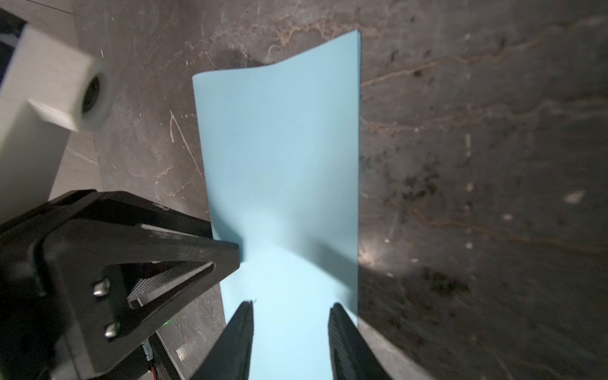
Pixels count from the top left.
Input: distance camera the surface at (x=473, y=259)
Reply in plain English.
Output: The z-distance from the camera to the surface at (x=473, y=259) is 6.7 cm.
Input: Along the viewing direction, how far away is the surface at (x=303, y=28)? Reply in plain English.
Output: The photo places the surface at (x=303, y=28) at a depth of 9.0 cm.
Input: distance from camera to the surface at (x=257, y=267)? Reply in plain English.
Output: From the viewpoint of this photo, the surface at (x=257, y=267) is 13.3 cm away.
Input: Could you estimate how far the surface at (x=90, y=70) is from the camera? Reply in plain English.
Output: From where the picture was taken, the surface at (x=90, y=70) is about 8.5 cm away.
